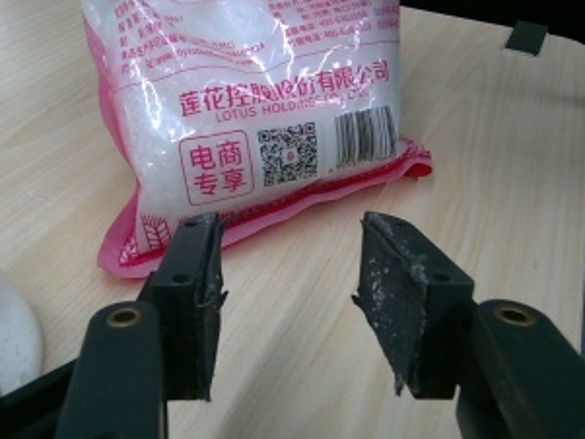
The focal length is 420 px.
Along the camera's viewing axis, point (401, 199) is 190 mm out.
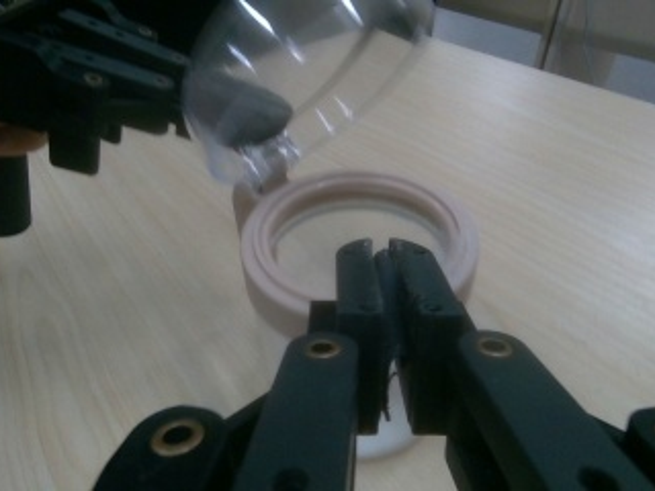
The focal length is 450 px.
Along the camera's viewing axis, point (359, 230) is 172 mm out.
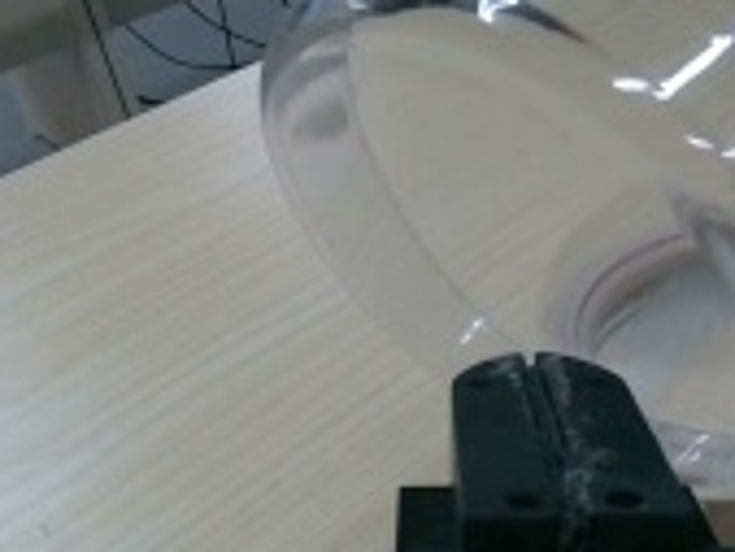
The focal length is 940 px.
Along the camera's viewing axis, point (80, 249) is 416 mm out.
